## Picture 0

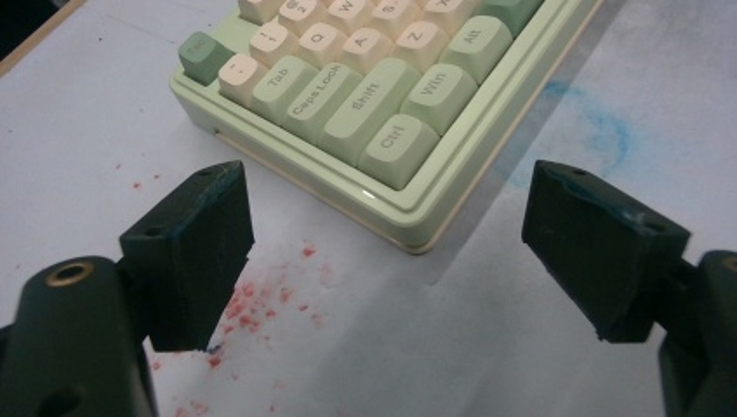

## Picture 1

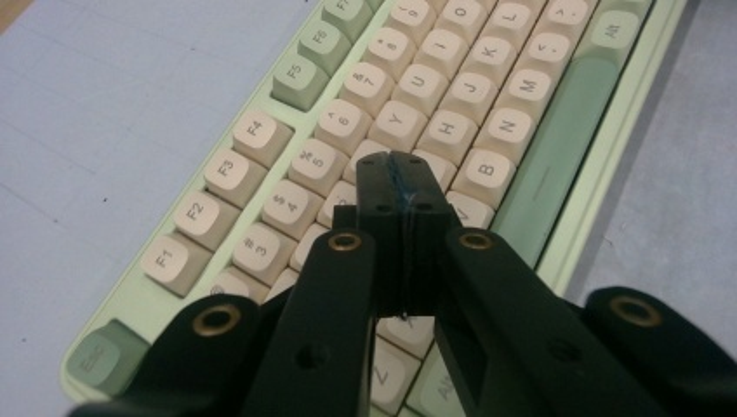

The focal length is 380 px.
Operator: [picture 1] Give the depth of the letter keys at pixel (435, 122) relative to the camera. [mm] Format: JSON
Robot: {"answer_mm": 139}
